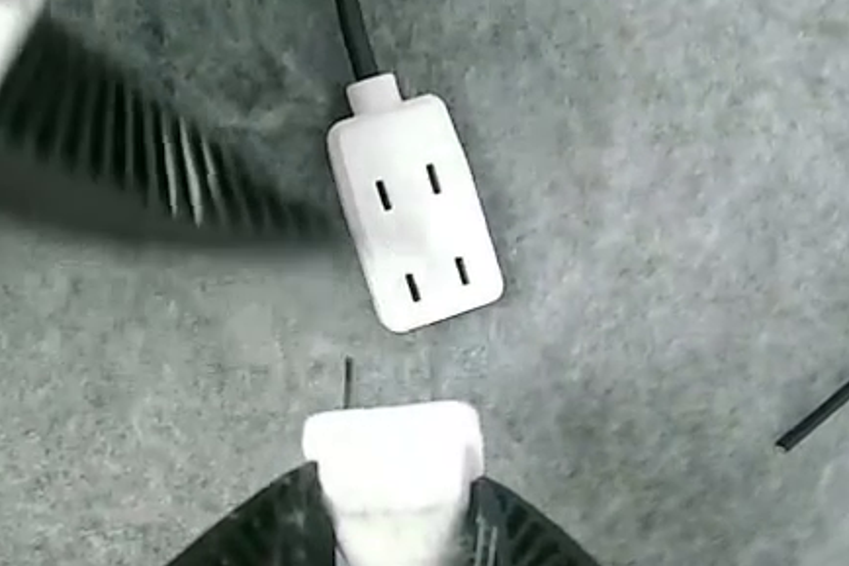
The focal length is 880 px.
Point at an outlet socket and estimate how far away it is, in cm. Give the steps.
Location: (417, 218)
Edges: (371, 79), (448, 318)
Size in the image = √((448 - 371)² + (318 - 79)²) = 251 px
Physical size ≈ 5.6 cm
Depth = focal length · physical size / size in the image = 880 · 5.6 / 251 = 19.6 cm
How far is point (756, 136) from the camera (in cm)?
22.4
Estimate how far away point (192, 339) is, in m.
0.214
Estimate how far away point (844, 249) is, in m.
0.235
